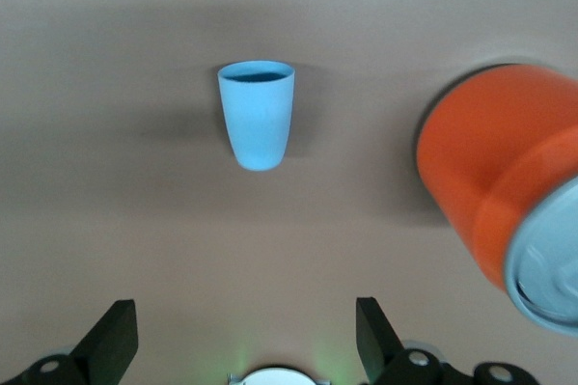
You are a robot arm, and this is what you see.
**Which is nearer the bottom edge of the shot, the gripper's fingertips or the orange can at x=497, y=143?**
the gripper's fingertips

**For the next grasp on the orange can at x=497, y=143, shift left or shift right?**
right

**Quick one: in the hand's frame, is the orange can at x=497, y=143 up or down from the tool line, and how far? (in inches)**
up 2.5

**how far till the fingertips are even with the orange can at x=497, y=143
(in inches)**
5.8

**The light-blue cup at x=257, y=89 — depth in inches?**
14.0

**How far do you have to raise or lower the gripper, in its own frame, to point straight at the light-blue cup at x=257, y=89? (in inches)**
up 4.4

